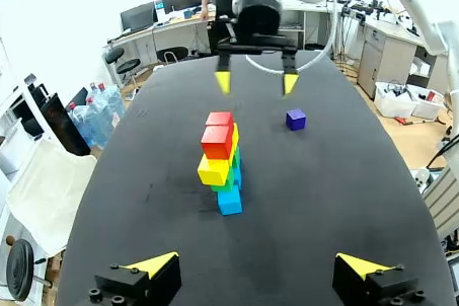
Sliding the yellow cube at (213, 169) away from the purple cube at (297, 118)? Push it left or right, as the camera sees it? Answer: Left.
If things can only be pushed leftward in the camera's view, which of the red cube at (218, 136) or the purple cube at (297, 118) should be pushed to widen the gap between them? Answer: The red cube.
